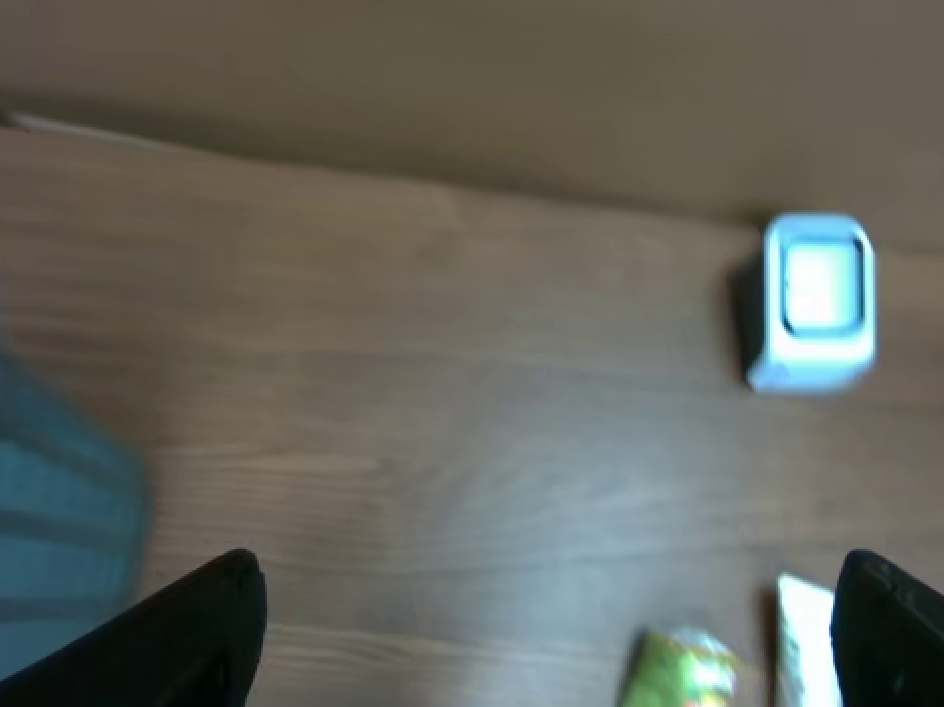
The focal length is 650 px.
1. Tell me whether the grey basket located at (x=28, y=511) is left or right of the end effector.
Left
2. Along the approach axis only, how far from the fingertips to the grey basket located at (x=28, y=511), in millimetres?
157 mm
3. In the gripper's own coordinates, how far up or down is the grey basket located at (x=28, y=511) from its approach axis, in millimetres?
Down 118 mm
